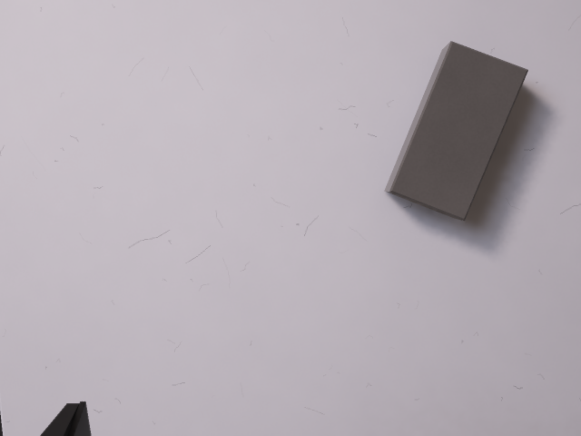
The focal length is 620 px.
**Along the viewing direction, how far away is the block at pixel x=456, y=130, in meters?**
Around 0.233 m

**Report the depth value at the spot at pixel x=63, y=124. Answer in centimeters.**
Around 25.2 cm

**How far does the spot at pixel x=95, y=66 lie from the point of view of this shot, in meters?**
Around 0.251 m

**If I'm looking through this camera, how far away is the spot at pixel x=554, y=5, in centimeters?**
Around 24.5 cm

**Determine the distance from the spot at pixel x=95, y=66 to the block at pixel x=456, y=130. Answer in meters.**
Around 0.146 m

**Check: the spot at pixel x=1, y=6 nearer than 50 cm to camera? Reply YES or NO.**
YES

